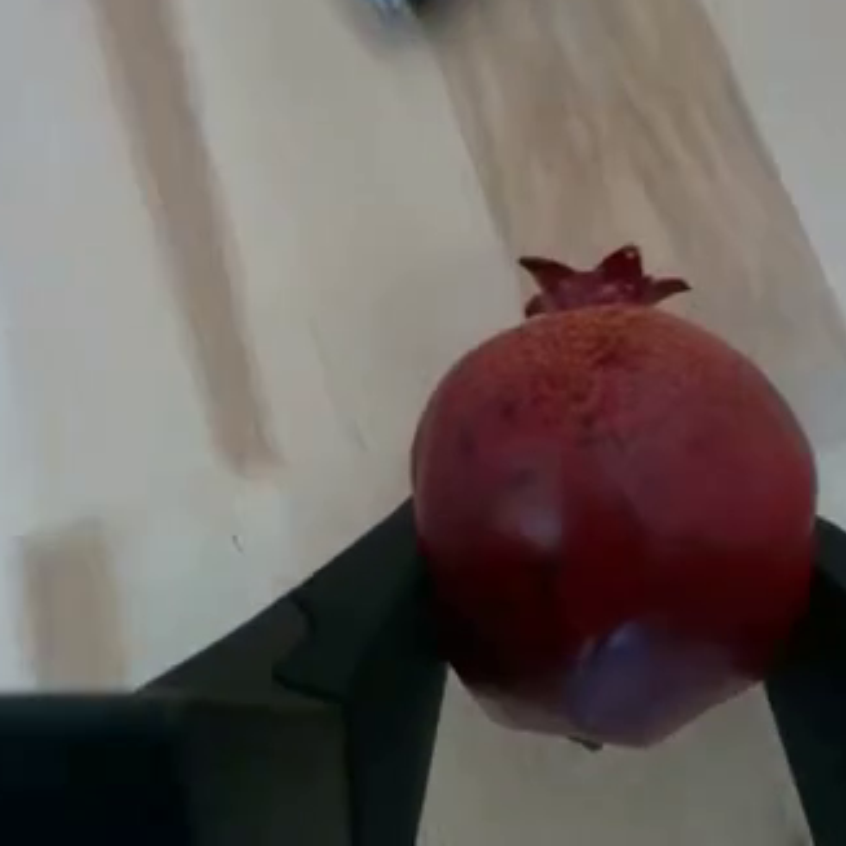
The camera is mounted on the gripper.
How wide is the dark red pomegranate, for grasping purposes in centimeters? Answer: Approximately 3.8 centimetres.
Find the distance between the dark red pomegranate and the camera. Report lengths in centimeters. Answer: I'd estimate 7.2 centimetres.
